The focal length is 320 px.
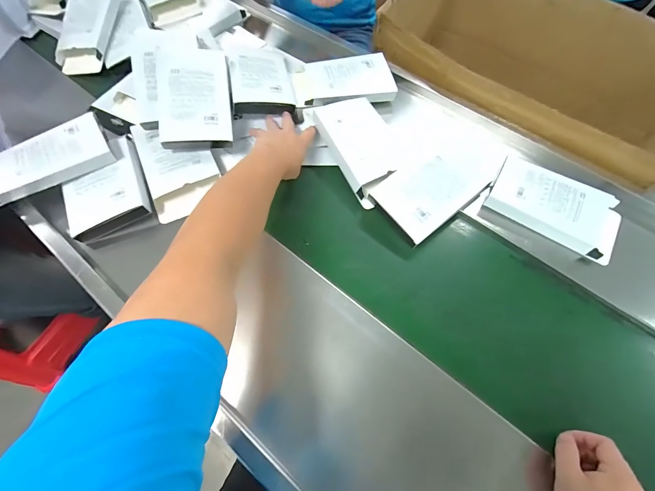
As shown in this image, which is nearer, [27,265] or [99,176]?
[99,176]

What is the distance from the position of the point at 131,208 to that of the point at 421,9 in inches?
34.81

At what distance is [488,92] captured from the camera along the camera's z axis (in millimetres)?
654

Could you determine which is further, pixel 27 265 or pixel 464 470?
pixel 27 265

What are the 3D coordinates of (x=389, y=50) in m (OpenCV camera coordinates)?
(0.151, -0.475, 0.775)

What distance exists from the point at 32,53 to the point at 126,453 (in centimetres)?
106.7

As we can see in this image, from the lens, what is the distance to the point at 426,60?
70.3 cm

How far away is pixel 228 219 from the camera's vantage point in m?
0.341

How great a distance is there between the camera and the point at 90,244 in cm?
53.8

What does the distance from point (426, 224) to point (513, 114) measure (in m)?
0.337

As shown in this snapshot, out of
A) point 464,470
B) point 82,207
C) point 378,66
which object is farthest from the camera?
point 378,66

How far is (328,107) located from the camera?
2.038 ft

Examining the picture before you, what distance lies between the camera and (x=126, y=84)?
2.198 ft

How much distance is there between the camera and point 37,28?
0.801 m

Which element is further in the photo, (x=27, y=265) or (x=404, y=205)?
(x=27, y=265)

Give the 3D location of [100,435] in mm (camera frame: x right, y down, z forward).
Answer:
(-124, 104, 174)

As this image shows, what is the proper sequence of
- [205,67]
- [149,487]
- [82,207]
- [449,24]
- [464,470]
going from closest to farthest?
[149,487] < [464,470] < [82,207] < [205,67] < [449,24]

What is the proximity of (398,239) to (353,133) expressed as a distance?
0.215 meters

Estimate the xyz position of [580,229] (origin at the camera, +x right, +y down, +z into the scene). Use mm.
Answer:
(410, -27, 517)

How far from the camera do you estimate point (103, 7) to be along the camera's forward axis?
2.280 feet

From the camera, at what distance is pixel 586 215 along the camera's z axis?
1.727 feet

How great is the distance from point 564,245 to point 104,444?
63.7 centimetres

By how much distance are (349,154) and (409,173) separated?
112 millimetres
